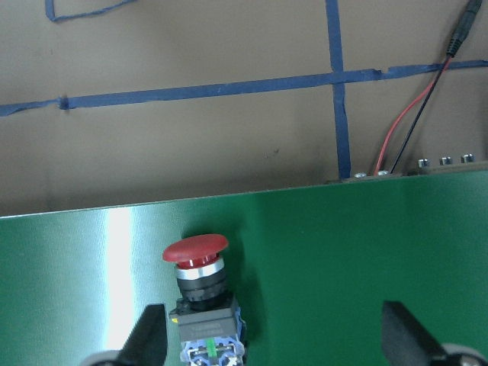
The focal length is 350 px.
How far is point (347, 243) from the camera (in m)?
0.23
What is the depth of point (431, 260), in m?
0.22
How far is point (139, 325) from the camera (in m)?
0.13
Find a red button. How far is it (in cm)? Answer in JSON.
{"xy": [194, 252], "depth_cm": 20.8}
